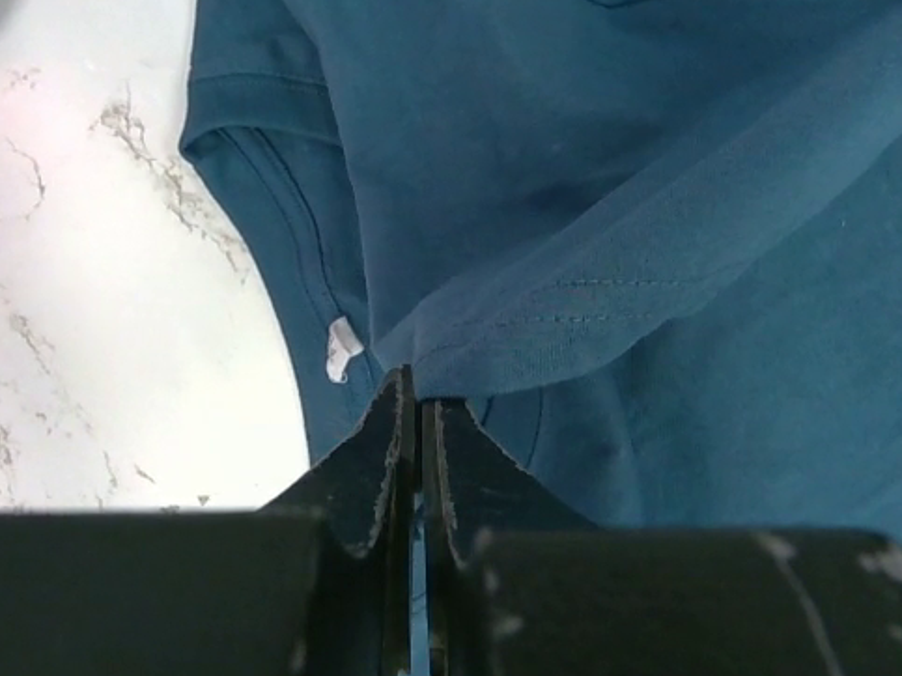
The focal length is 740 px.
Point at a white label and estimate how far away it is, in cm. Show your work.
Pixel: (340, 348)
Edges: (342, 382), (347, 320)
Apparent span = √((347 − 342)² + (382 − 320)²) = 62 px
Real span ≈ 2.1 cm
Depth = focal length × real span / apparent span = 740 × 2.1 / 62 = 25.1 cm
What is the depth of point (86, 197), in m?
0.265
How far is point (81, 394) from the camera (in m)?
0.269
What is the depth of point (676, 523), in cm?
23.8
